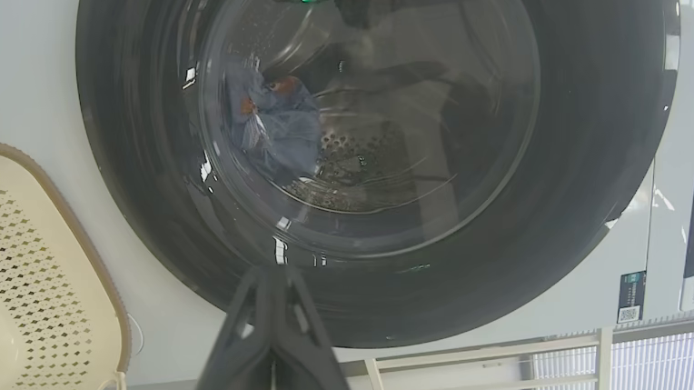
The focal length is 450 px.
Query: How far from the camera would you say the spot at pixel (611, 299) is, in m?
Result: 0.493 m
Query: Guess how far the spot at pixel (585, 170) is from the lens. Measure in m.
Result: 0.401 m
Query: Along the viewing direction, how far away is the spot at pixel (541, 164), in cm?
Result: 41.6 cm
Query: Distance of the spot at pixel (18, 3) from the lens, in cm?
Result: 37.5 cm
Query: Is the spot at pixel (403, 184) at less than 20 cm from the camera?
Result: no
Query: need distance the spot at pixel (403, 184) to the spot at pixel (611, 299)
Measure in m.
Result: 0.254 m
